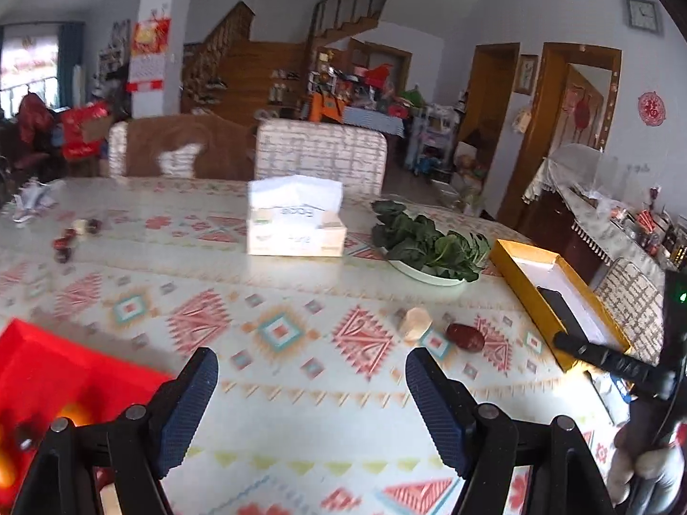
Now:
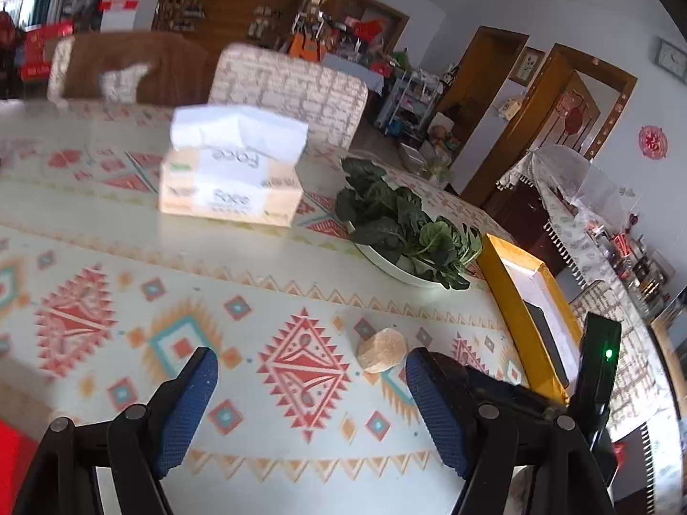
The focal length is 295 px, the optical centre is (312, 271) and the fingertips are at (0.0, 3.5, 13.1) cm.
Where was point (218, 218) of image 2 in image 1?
[290, 254]
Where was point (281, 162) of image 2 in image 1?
[328, 211]
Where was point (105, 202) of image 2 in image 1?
[205, 250]
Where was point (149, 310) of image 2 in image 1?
[253, 312]
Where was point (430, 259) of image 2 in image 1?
[445, 263]
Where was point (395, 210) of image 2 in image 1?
[414, 232]
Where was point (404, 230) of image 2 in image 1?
[423, 245]
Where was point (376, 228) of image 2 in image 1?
[402, 247]
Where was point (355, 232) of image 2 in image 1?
[388, 253]
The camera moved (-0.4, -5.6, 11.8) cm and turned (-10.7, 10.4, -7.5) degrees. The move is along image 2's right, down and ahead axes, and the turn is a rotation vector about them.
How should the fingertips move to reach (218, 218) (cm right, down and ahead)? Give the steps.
In image 1: (290, 254)
Lens distortion: too large to triangulate
Depth by eye ~ 27.7 cm
Right of the camera ~ -9.3 cm
Down from the camera ~ -5.3 cm
From the fingertips = (right, down, depth) - fingertips = (-9.3, -5.3, 27.7) - (0.0, 3.5, 13.1) = (-9.3, -8.8, 14.6) cm
Between the fingers? no
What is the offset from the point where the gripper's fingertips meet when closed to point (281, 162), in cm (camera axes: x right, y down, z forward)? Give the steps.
In image 1: (328, 211)
Lens distortion: too large to triangulate
Depth by eye ~ 28.3 cm
Right of the camera ~ -3.2 cm
Down from the camera ~ -11.1 cm
From the fingertips = (right, down, depth) - fingertips = (-3.2, -11.1, 28.3) - (0.0, 3.5, 13.1) = (-3.2, -14.6, 15.2) cm
Between the fingers? no
